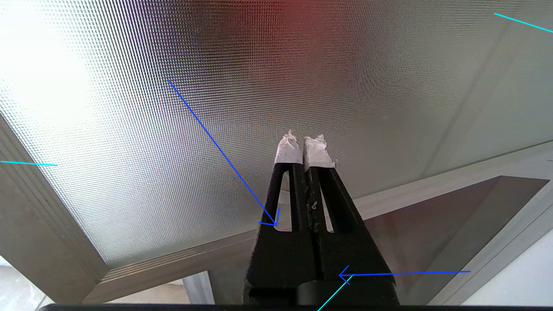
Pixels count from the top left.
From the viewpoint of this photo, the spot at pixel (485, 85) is 432 millimetres away.
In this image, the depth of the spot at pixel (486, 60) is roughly 406 millimetres.
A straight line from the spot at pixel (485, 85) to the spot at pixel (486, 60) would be 44 millimetres long.
